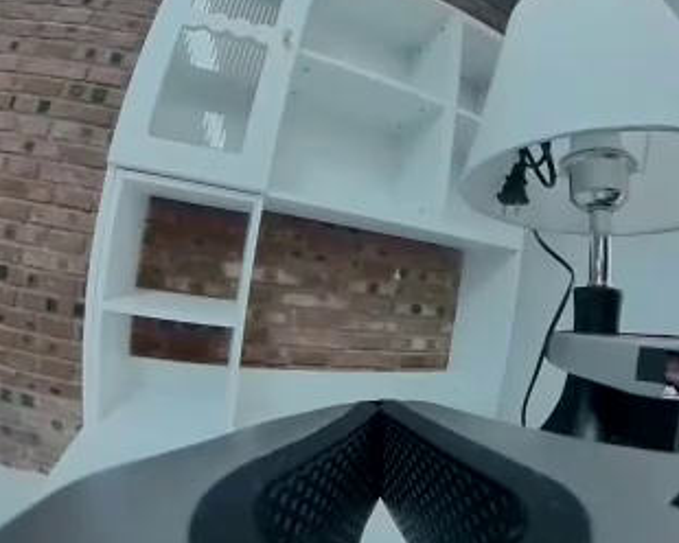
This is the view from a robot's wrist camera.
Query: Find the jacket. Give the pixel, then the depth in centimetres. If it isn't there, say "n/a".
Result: n/a
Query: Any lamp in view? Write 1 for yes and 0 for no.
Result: 1
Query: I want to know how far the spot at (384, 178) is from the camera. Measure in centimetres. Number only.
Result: 95.5
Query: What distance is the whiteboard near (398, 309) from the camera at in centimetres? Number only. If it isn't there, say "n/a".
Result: n/a
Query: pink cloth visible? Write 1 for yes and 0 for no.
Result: 0
